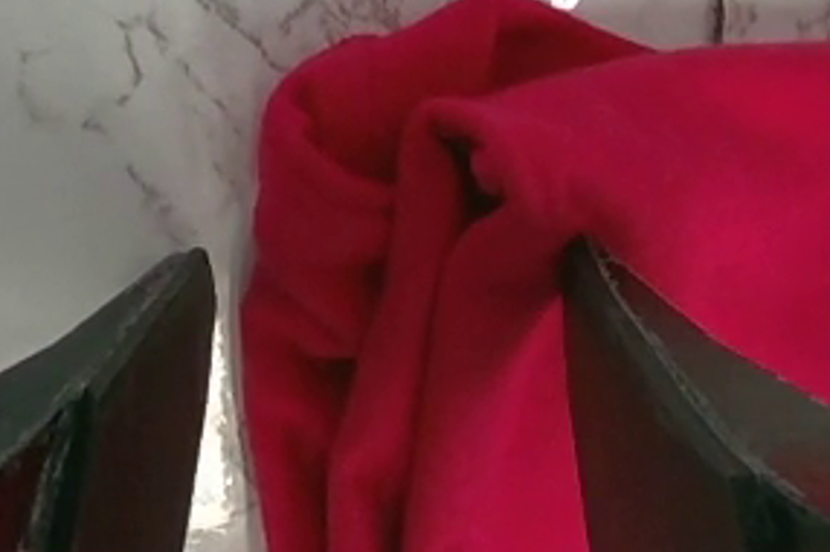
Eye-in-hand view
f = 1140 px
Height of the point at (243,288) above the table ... 0.000 metres
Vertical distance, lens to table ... 0.137 metres
